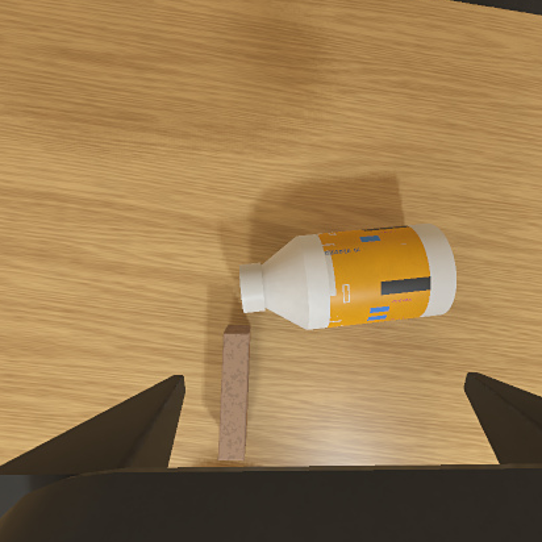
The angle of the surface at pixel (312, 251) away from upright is 53°.
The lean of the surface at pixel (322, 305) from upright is 63°.
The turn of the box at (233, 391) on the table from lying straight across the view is 88°.
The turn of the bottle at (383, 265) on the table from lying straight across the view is 6°.
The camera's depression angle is 88°.
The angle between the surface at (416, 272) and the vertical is 89°.
